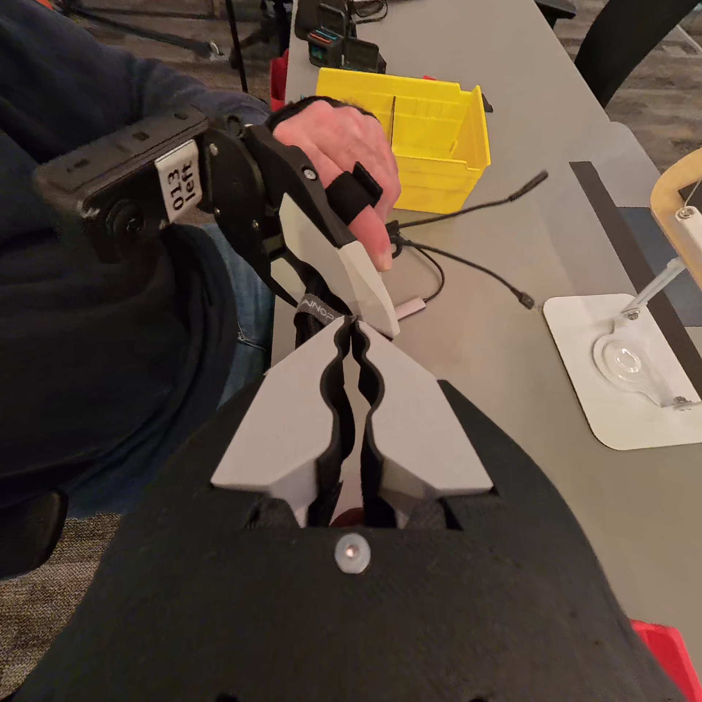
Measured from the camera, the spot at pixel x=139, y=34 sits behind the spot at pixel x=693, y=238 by 68.6 in.
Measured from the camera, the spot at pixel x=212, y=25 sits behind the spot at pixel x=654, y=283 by 69.9 in.
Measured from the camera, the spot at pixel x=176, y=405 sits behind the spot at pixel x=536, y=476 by 11.7 in.
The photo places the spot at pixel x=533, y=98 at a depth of 27.4 in.
